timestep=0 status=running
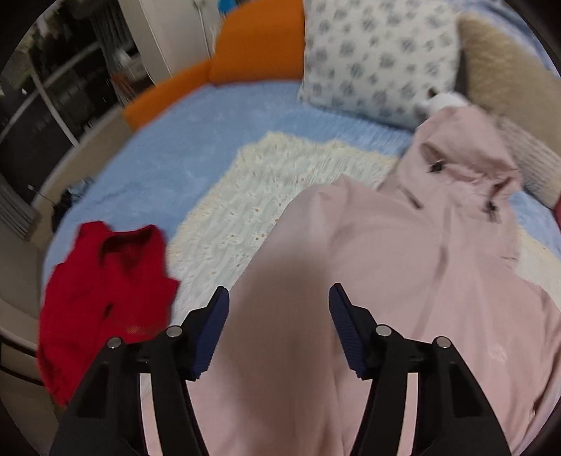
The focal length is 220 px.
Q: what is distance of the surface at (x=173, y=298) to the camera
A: about 277 millimeters
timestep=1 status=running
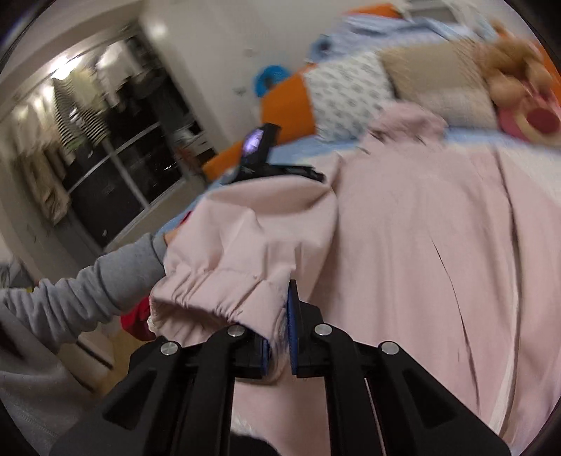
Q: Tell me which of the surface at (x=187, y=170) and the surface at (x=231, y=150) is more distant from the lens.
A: the surface at (x=187, y=170)
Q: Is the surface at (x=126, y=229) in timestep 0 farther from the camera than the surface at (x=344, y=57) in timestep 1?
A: nope
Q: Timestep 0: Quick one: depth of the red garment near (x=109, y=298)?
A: about 227 millimeters
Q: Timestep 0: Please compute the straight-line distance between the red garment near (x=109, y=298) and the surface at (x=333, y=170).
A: about 413 millimeters
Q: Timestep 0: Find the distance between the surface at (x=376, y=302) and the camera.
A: about 205 millimeters
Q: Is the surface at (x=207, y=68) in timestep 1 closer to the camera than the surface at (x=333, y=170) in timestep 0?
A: nope
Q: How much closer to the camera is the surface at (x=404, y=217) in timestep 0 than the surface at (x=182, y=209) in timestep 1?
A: 2407 millimeters
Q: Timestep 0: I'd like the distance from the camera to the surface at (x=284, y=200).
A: about 334 millimeters
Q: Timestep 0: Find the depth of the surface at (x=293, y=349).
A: about 197 millimeters
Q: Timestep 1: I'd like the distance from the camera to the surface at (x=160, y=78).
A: about 1645 millimeters
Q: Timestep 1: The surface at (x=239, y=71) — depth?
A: about 1418 millimeters
